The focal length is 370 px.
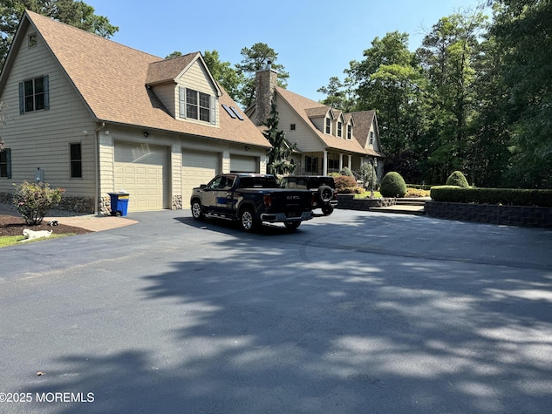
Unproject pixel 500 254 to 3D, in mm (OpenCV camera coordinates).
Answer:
(5450, 1144, 8888)

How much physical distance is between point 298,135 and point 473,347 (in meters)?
27.7

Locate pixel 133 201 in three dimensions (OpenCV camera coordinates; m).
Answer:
(-6.31, -0.23, 16.23)

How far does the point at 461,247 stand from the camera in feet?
31.7

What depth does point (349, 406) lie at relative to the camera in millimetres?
2737

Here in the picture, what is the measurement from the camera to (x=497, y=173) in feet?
107

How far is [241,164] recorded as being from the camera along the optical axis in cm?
2249

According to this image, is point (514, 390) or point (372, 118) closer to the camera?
point (514, 390)

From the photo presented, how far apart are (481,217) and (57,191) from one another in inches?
662

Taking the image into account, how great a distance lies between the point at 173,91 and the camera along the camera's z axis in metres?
18.1

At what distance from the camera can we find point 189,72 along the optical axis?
18.8 meters

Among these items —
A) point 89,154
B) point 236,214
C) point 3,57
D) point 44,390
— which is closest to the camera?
point 44,390

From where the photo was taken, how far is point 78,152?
15322 mm

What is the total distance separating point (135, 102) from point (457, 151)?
3052 centimetres

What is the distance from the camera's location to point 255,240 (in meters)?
10.1

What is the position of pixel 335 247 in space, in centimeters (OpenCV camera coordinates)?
(152, 105, 938)

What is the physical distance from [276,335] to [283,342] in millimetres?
200

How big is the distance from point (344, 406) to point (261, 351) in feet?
3.58

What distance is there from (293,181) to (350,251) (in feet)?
28.7

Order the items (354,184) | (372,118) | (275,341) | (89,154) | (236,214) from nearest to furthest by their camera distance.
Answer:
(275,341)
(236,214)
(89,154)
(354,184)
(372,118)

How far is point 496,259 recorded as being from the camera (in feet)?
27.2

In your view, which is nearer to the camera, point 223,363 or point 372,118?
point 223,363

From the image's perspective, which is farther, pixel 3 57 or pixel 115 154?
pixel 3 57
